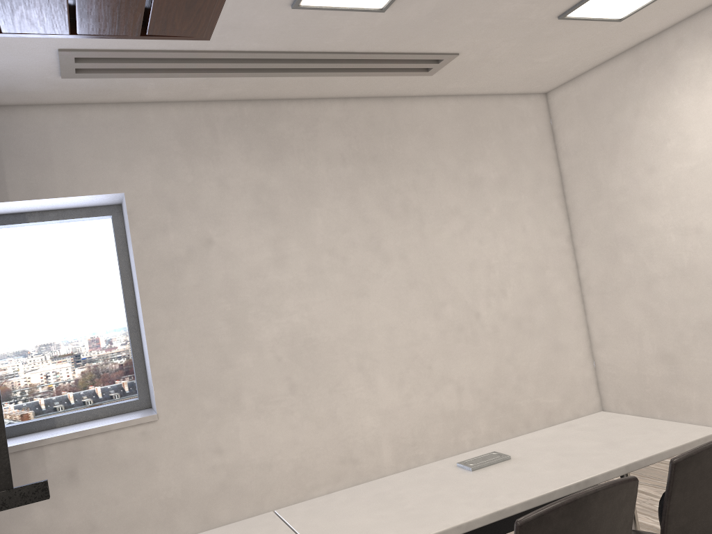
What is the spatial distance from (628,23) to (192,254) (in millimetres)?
3248

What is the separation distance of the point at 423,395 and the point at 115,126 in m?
2.85

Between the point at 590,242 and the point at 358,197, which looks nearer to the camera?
the point at 358,197

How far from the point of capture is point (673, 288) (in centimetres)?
450

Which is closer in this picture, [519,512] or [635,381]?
[519,512]

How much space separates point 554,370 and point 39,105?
427 cm

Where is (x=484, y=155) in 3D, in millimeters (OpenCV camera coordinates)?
(1064, -923, 5086)

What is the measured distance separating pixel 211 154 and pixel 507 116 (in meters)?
2.54

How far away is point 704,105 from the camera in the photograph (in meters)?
4.10

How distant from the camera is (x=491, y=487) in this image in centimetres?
198

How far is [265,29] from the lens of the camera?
3277mm

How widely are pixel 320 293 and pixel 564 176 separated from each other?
2.47 meters

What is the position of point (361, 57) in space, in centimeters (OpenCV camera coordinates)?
(4, -131, 385)

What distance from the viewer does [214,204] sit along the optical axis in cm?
416

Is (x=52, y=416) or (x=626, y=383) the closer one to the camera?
(x=52, y=416)

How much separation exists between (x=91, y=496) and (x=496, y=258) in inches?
132

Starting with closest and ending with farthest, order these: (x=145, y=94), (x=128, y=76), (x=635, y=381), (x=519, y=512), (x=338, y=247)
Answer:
1. (x=519, y=512)
2. (x=128, y=76)
3. (x=145, y=94)
4. (x=338, y=247)
5. (x=635, y=381)

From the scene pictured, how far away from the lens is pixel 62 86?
3583mm

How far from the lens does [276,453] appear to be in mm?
4156

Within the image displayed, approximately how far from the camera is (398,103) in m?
4.81

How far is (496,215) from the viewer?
5068 millimetres

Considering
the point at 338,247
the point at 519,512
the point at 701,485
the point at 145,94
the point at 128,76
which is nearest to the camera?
the point at 701,485

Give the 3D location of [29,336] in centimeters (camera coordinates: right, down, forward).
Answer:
(-213, 45, 403)
